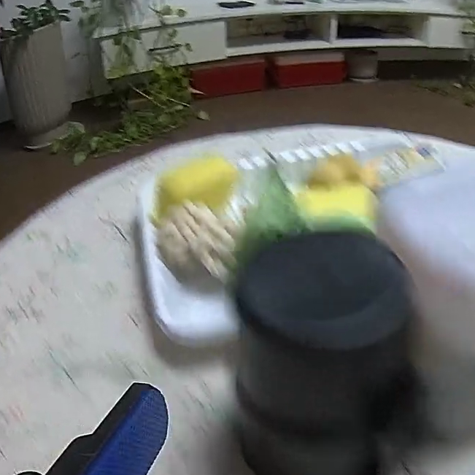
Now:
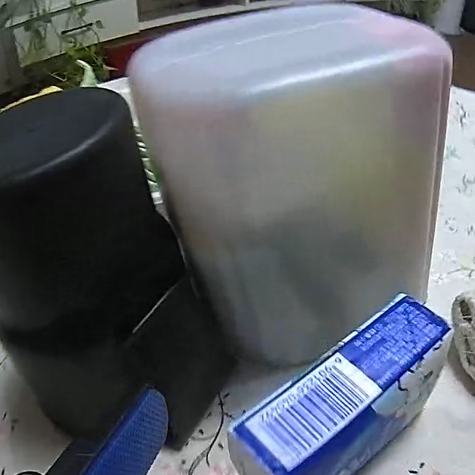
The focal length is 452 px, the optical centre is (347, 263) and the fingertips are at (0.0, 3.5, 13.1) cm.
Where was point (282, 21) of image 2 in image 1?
out of view
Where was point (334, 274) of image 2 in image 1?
out of view
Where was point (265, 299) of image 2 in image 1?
[462, 400]
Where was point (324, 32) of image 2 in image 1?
out of view
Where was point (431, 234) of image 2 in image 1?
out of view
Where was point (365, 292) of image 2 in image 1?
out of view
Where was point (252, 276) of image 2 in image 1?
[458, 386]
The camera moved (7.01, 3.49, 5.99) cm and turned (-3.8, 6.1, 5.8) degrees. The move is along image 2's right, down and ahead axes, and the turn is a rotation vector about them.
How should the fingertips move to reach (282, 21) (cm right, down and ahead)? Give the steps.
Match in image 1: out of view, so can't triangulate
Depth ~ 15.6 cm
Right of the camera ~ -2.5 cm
Down from the camera ~ -9.4 cm
Offset = (right, down, depth) - fingertips = (-2.5, -9.4, 15.6) - (0.0, 3.5, 13.1) = (-2.5, -12.9, 2.5) cm
Is that point where the fingertips would close? no
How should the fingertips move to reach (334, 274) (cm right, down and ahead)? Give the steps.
Match in image 1: out of view, so can't triangulate
Depth ~ 15.7 cm
Right of the camera = (x - centre x) * depth / focal length = (334 - 347) * 15.7 / 452 = -0.5 cm
Down from the camera = (y - centre y) * depth / focal length = (274 - 263) * 15.7 / 452 = 0.4 cm
Offset = (right, down, depth) - fingertips = (-0.5, 0.4, 15.7) - (0.0, 3.5, 13.1) = (-0.5, -3.1, 2.6) cm
Is that point where the fingertips would close? no
